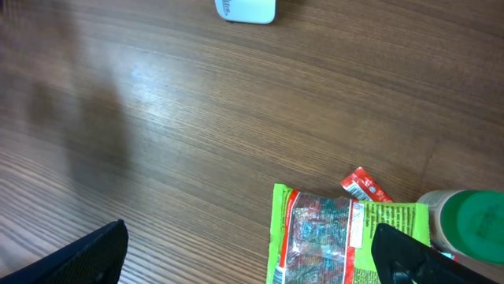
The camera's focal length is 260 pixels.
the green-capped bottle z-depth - 23.6 cm
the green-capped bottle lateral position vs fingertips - Right 20.8 cm
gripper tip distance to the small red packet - 26.7 cm
